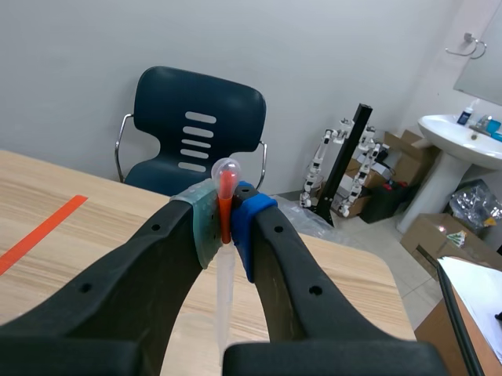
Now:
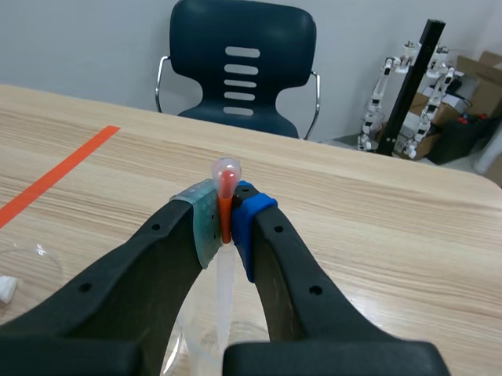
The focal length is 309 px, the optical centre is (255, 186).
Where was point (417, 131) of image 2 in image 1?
[351, 193]
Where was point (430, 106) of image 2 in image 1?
[361, 173]
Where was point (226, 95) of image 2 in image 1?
[182, 151]
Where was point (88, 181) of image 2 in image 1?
[58, 250]
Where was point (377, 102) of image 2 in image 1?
[317, 165]
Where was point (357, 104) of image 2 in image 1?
[300, 165]
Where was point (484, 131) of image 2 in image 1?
[405, 197]
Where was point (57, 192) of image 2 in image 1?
[30, 260]
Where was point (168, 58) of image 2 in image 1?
[131, 115]
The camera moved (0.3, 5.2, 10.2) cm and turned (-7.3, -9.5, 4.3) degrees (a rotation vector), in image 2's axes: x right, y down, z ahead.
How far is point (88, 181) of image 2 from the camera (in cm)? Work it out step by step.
Match in image 1: (58, 250)
Lens distortion: small
Without the rotation = (58, 250) rotated by (7.3, 9.5, -4.3) degrees = (130, 217)
Shift in x = 130 - 88 = 42 px
Pixels from centre = 130 - 255 = -125 px
Depth = (focal length · move right - pixels from centre · move ahead) / shift = (309 · 0.3 - (-125) · 10.2) / 42 = (92.7 - (-1275)) / 42 = 1367.7 / 42 = 32.6 cm
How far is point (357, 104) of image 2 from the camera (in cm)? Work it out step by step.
Match in image 1: (300, 165)
Lens distortion: small
Without the rotation = (300, 165) rotated by (7.3, 9.5, -4.3) degrees = (352, 118)
Shift in y = 118 - 104 = 14 px
Pixels from centre = 118 - 186 = -68 px
Depth = (focal length · move down - pixels from centre · move ahead) / shift = (309 · 5.2 - (-68) · 10.2) / 14 = (1606.8 - (-693.6)) / 14 = 2300.4 / 14 = 164.3 cm
